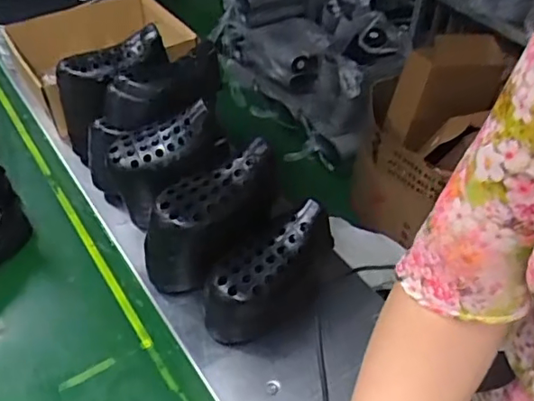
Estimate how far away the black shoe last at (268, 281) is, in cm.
62.4
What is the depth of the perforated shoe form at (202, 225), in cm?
64.2
